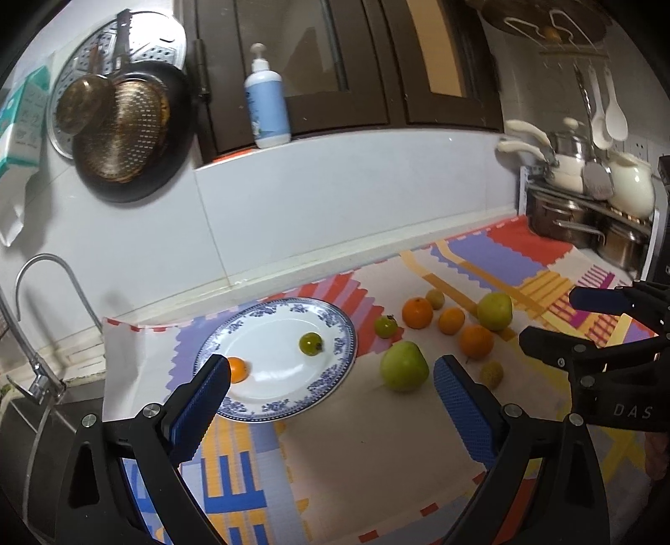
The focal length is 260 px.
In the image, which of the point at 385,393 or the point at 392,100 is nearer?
the point at 385,393

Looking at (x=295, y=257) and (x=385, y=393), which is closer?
(x=385, y=393)

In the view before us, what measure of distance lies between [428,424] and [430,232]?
14.96 inches

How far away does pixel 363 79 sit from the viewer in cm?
38.0

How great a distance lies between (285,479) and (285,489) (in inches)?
0.42

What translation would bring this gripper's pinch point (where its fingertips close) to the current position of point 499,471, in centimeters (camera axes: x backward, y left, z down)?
(9.1, -4.0, 1.0)

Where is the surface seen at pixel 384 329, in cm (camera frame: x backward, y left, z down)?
(-30.3, -6.3, 5.4)

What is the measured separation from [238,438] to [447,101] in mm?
719

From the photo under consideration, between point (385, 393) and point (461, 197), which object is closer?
point (385, 393)

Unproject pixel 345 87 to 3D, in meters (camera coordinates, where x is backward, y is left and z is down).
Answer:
(-0.387, -0.025, -0.376)

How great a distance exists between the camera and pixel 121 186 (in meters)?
0.256

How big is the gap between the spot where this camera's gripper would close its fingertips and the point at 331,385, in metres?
0.134

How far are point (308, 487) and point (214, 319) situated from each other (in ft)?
1.020

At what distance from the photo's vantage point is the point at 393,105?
41.8 centimetres

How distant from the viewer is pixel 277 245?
1.358ft

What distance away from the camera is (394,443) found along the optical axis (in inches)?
7.53

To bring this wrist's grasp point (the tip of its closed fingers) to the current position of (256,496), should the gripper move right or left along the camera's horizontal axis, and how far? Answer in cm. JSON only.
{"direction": "left", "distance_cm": 6.5}

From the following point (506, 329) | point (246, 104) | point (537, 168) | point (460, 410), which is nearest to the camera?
point (460, 410)

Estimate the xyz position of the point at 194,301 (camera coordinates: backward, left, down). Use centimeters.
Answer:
(-39.3, 23.5, 2.9)

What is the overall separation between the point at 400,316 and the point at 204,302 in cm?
31.5

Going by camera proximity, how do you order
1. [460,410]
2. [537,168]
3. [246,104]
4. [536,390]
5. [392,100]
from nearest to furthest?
[460,410] < [536,390] < [246,104] < [392,100] < [537,168]

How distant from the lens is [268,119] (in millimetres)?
324

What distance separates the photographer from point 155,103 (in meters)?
0.215

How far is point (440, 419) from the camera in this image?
202 mm

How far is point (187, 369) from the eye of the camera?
1.017 feet

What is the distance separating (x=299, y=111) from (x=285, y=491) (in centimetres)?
53.1

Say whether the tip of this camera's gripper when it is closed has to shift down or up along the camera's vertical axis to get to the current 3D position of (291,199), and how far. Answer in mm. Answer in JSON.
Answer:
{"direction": "up", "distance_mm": 169}
